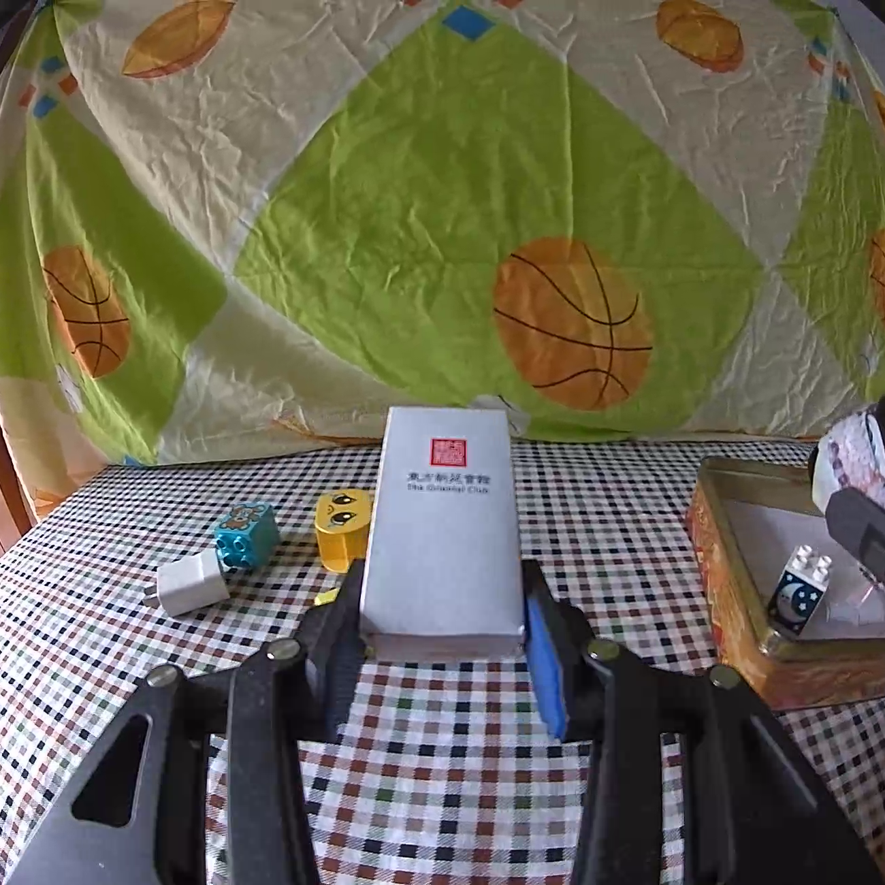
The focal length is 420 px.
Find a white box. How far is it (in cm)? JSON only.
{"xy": [442, 594], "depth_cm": 9.9}
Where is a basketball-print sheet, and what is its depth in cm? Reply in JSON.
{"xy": [253, 225], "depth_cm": 29.7}
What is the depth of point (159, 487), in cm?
37.8
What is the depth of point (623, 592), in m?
0.234
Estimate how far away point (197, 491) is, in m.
0.368
